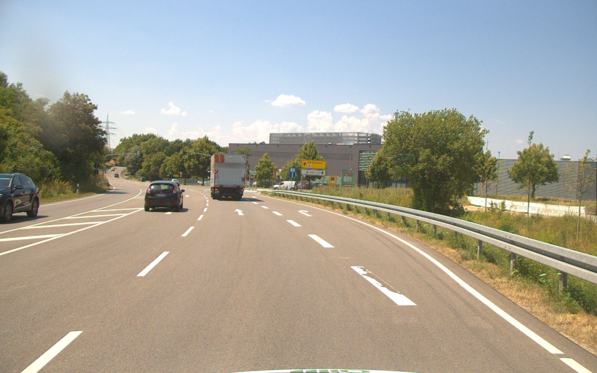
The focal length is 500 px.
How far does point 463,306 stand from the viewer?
21.2 ft

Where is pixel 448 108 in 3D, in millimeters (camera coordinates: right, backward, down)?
(11014, -38042, -5378)

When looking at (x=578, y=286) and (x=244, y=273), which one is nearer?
(x=578, y=286)

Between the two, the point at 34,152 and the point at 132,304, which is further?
the point at 34,152

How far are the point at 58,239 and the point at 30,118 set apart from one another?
1637 inches

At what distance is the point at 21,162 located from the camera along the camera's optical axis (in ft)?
123

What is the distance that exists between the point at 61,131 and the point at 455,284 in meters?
50.9

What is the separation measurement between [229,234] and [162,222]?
4.91 metres

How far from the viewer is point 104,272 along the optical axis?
27.1 feet

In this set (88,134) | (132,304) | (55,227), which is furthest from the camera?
(88,134)

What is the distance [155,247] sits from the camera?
38.1 feet

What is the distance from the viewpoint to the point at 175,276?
811 centimetres

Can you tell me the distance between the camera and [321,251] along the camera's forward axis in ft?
37.8

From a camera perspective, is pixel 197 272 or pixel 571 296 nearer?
pixel 571 296

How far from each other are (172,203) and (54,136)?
31972mm

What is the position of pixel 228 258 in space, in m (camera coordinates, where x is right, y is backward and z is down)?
(-1.56, -10.41, 1.48)

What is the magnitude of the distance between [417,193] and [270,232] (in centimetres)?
2328

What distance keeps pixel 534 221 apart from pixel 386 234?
1421cm

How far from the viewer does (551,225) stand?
24.9 meters

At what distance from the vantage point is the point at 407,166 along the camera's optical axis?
126 ft

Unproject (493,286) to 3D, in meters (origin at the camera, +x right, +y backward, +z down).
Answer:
(3.02, -7.98, 1.55)

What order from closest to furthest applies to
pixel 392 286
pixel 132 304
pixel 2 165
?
pixel 132 304 → pixel 392 286 → pixel 2 165

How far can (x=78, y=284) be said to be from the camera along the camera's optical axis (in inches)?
295
